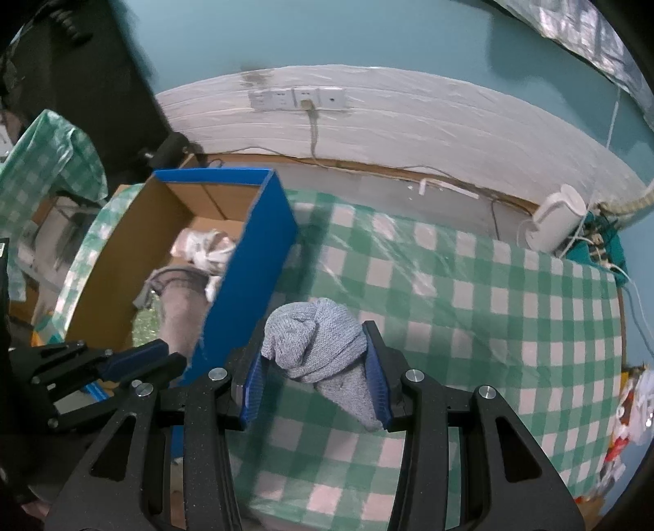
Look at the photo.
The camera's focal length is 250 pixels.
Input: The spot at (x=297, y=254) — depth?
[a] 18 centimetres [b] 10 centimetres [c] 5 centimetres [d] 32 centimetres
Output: [d]
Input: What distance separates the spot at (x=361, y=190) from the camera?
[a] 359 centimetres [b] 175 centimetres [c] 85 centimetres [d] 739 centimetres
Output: [c]
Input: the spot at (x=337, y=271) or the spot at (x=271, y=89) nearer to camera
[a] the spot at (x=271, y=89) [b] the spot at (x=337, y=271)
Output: [b]
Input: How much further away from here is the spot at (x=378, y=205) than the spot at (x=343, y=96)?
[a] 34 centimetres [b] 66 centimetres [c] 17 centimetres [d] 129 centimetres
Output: [c]
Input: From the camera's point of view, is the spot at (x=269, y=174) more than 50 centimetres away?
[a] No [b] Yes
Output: [a]
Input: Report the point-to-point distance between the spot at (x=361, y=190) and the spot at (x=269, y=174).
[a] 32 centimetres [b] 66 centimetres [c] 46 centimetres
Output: [b]
